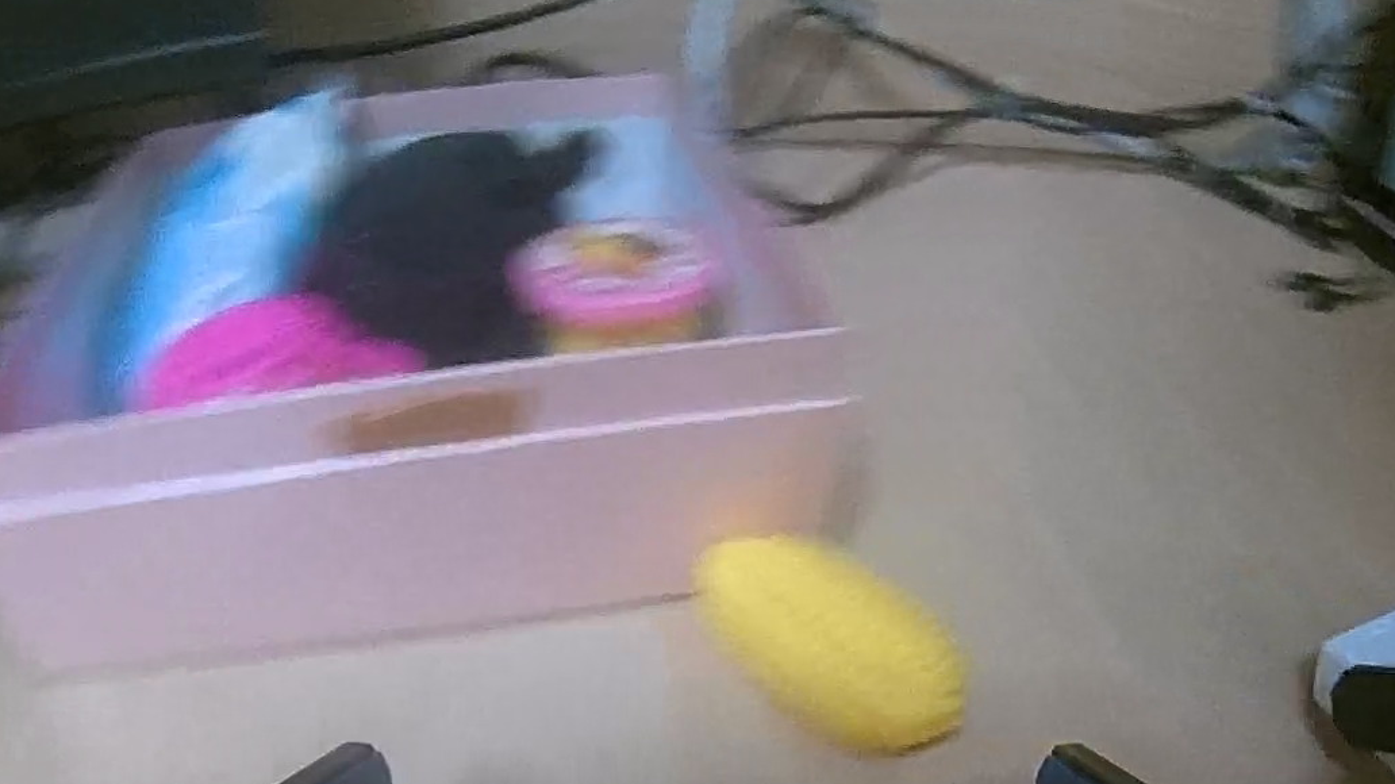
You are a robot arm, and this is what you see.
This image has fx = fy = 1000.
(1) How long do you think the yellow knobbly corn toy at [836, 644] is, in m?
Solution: About 0.066 metres
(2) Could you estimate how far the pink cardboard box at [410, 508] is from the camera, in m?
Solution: About 0.196 metres
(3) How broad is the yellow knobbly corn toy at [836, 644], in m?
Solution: About 0.034 metres
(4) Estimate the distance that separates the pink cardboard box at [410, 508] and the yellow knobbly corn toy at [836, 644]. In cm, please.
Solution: About 8.9 centimetres
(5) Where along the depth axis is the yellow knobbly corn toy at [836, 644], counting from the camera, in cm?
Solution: About 19.0 centimetres
